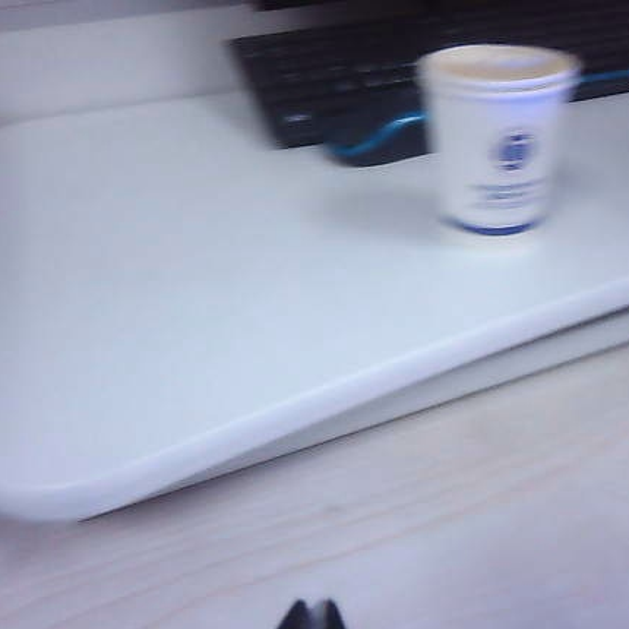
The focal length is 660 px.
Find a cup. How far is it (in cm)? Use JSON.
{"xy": [495, 98], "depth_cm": 29.8}
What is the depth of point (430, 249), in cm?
35.1
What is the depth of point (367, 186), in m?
0.42
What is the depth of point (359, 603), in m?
0.24
